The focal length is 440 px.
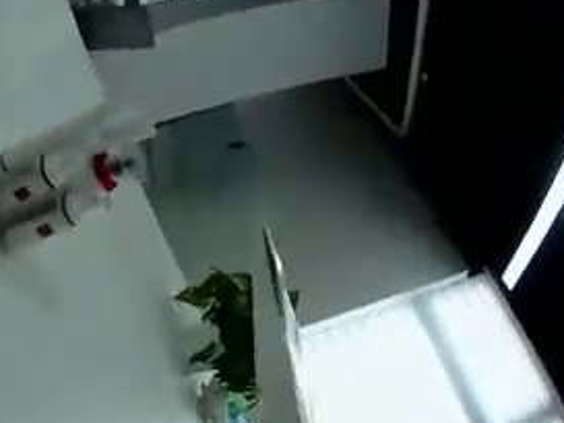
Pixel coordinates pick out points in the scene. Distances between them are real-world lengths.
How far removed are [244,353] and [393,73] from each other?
3165mm

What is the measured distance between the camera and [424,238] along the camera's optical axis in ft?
10.214

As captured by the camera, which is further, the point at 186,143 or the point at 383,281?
the point at 186,143

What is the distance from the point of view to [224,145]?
377.2cm

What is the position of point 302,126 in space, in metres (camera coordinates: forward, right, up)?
(3.897, 0.180, 0.769)

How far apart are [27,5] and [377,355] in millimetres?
2590

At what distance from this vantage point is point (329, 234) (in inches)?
124.27

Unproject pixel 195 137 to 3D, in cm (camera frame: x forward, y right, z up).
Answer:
(385.8, -77.8, 68.4)

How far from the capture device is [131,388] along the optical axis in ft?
2.050

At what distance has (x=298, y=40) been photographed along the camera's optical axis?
9.746 feet

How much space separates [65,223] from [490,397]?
2719 mm

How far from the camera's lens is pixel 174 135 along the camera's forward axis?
3.889 metres

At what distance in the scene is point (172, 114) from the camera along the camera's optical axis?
3.041 m

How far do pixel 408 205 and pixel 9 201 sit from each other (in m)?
3.204

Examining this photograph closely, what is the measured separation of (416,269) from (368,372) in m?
0.835

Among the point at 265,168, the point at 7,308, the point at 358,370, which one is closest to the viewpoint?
the point at 7,308

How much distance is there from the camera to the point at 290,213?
328.0 centimetres

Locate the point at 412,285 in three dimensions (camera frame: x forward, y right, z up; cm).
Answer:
(286.9, 89.3, -49.5)

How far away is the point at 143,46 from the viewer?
1.968 metres

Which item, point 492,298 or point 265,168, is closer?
point 492,298

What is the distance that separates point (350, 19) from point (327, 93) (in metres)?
1.292

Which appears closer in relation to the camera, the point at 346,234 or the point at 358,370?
the point at 358,370

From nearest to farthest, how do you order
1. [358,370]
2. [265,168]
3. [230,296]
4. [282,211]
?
[230,296], [358,370], [282,211], [265,168]
